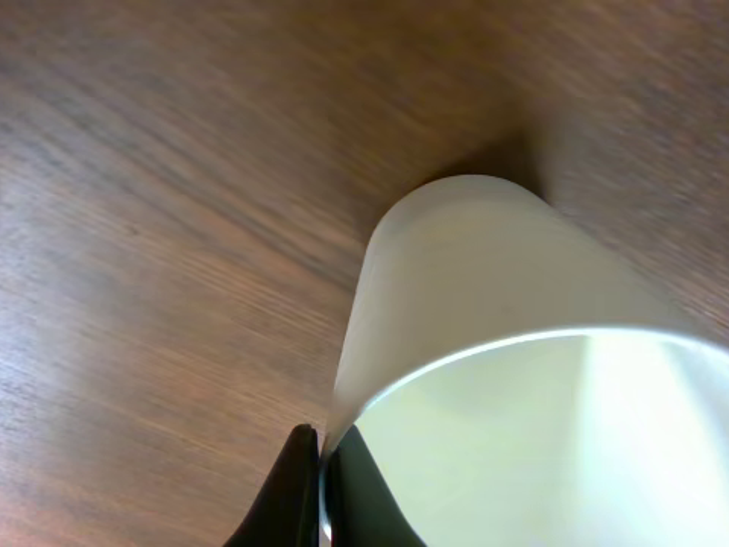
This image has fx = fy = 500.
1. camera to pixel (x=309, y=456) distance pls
3.0 inches
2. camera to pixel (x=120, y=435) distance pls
8.5 inches
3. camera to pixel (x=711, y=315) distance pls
6.5 inches
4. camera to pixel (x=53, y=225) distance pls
6.2 inches
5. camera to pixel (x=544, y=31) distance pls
4.8 inches
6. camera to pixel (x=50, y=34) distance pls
4.9 inches
